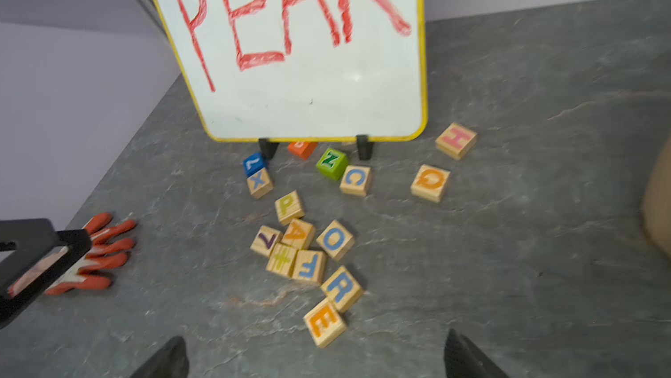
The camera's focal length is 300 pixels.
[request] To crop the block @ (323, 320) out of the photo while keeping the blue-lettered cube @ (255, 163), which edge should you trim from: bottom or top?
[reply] bottom
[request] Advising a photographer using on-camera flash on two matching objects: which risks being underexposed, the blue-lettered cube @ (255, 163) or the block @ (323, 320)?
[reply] the blue-lettered cube
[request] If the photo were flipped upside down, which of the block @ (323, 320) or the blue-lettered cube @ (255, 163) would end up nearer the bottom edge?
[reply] the blue-lettered cube
